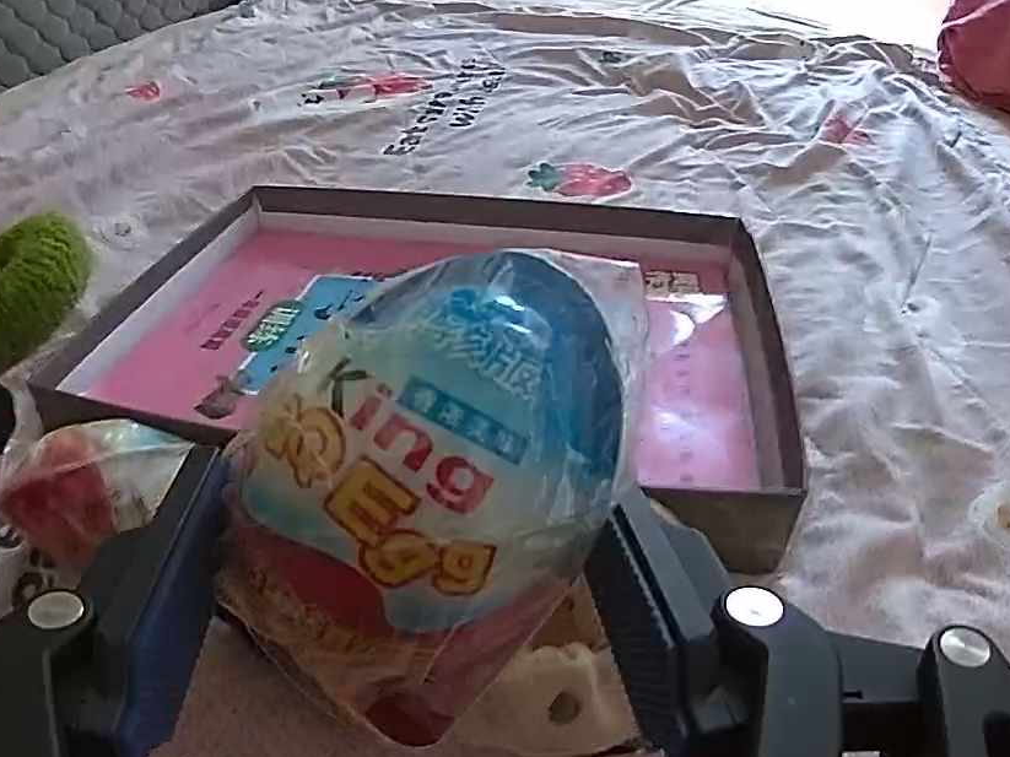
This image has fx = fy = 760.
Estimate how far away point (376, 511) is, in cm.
8.6
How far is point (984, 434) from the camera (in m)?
0.27
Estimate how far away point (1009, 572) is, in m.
0.20
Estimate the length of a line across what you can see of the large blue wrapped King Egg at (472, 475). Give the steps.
Physical size: about 4.9 cm
Endpoints: (314, 331), (578, 572)
Size in the image = sqrt((578 - 314)^2 + (572 - 331)^2) = 357 px
